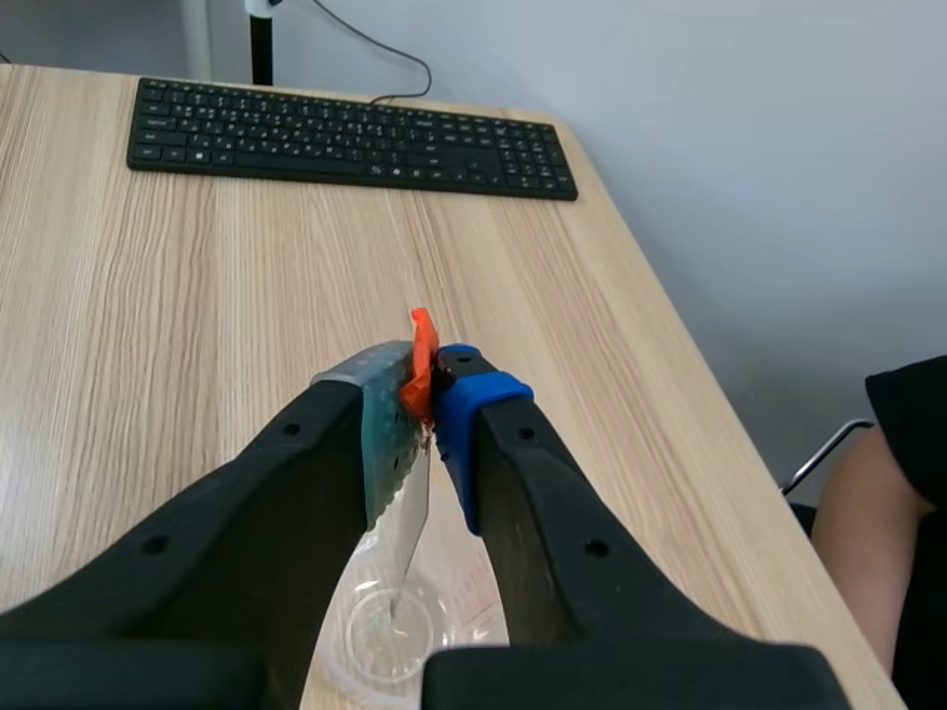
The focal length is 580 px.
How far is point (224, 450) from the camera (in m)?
0.354
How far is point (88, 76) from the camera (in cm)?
53.2
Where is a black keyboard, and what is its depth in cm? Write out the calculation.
Location: (204, 129)
Edge pixels: (133, 123), (563, 156)
Apparent size = sqrt((563 - 133)^2 + (156 - 123)^2) = 431 px
Actual size: about 40.9 cm
Distance from the camera = focal length * actual size / apparent size = 580 * 40.9 / 431 = 55.0 cm
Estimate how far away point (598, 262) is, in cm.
55.4
